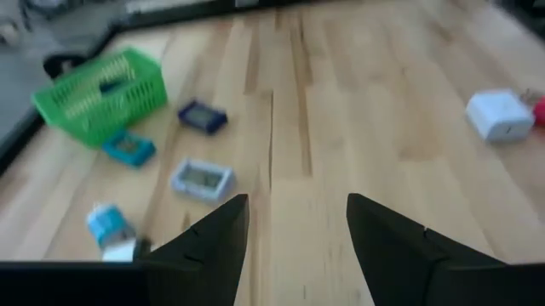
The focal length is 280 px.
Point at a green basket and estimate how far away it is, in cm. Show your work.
Pixel: (91, 113)
Opposite edges: (56, 126), (156, 62)
Size in pixels = sqrt((156 - 56)^2 + (126 - 62)^2) = 119 px
Physical size: about 14.5 cm
Depth = focal length * physical size / size in pixels = 280 * 14.5 / 119 = 34.1 cm
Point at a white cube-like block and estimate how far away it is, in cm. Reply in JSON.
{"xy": [500, 116], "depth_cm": 25.5}
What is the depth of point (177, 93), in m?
0.415
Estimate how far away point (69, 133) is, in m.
0.331
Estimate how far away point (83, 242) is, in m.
0.268
